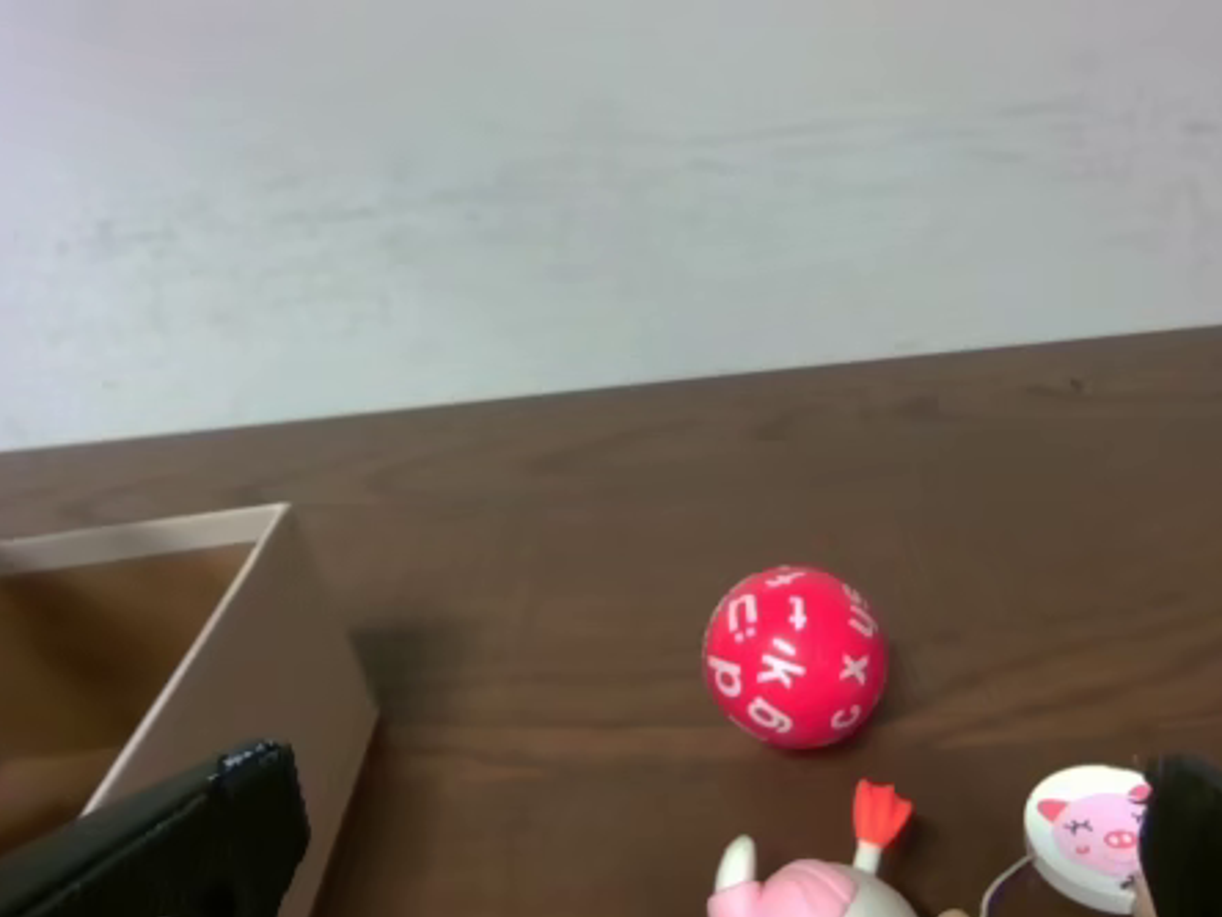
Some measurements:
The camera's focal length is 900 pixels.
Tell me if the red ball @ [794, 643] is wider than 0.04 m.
yes
